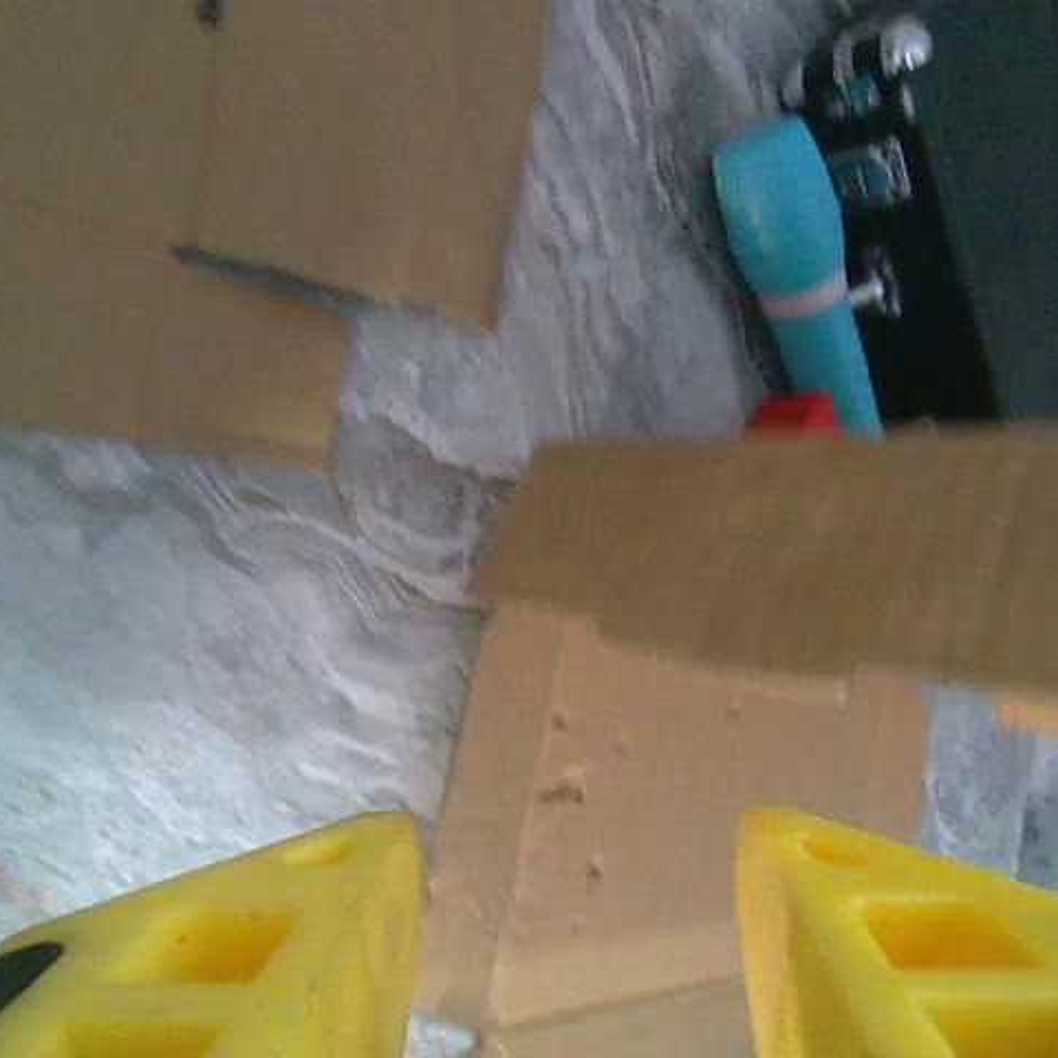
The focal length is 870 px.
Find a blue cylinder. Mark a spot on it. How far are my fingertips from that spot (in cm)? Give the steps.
Where the fingertips would meet: pixel (573, 855), depth ≈ 9.3 cm
Blue cylinder: pixel (805, 278), depth ≈ 34.2 cm
Forward = object depth - fingertip depth = 34.2 - 9.3 = 24.9 cm
Right of the fingertips ≈ 9.5 cm
Down from the fingertips ≈ -13.5 cm
Total distance = sqrt(forward^2 + right^2 + down^2) = sqrt(24.9^2 + 9.5^2 + (-13.5)^2) = 29.9 cm
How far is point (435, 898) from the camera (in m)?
0.266
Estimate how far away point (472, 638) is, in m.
0.273
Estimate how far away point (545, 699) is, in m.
0.291
